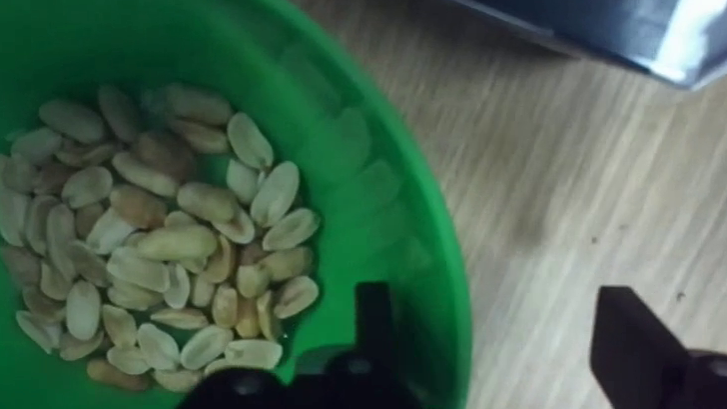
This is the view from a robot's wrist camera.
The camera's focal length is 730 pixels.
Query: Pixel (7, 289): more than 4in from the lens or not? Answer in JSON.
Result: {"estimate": true}
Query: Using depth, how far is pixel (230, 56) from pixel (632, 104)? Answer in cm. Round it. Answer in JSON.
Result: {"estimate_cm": 10}
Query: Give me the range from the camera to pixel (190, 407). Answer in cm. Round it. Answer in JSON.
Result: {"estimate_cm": 11}
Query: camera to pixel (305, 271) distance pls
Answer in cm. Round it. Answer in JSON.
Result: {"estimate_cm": 19}
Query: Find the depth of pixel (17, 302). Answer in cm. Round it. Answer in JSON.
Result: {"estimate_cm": 20}
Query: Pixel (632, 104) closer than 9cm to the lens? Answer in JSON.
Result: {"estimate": false}
